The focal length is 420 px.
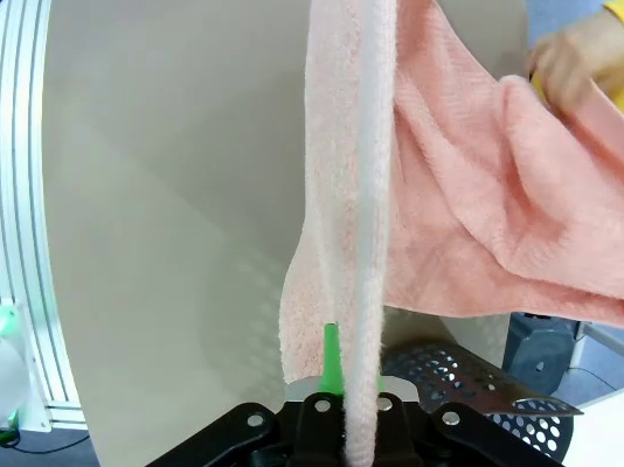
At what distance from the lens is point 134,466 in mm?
497

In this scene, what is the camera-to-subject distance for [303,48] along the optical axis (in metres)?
0.44

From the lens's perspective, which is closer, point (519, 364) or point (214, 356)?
point (214, 356)

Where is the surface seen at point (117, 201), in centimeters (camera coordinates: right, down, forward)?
(-21.4, -3.6, 43.1)

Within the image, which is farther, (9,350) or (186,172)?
(9,350)

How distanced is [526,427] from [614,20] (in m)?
0.48

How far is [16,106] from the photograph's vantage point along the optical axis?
0.50 metres

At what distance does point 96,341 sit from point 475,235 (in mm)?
459

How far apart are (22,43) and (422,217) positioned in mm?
623

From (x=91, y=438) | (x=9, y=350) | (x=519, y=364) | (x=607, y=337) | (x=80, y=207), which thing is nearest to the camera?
(x=80, y=207)

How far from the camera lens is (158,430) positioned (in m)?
0.49

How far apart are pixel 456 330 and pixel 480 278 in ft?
0.39

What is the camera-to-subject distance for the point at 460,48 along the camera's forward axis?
42.4 cm

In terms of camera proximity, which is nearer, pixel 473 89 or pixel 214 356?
pixel 473 89

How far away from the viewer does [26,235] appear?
1.779 feet

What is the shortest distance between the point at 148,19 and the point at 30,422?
67.5 cm

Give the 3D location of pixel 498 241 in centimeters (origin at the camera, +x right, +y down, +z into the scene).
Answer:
(20.5, 0.8, 43.6)

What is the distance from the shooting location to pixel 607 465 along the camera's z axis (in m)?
0.72

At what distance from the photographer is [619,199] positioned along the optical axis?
1.167 feet

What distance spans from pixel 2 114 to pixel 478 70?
2.156ft

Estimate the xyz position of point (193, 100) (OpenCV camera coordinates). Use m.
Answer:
(-0.127, -0.142, 0.427)

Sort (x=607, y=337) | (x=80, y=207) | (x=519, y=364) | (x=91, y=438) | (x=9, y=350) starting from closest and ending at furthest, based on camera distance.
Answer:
(x=80, y=207)
(x=91, y=438)
(x=9, y=350)
(x=519, y=364)
(x=607, y=337)

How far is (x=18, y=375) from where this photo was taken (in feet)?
1.79
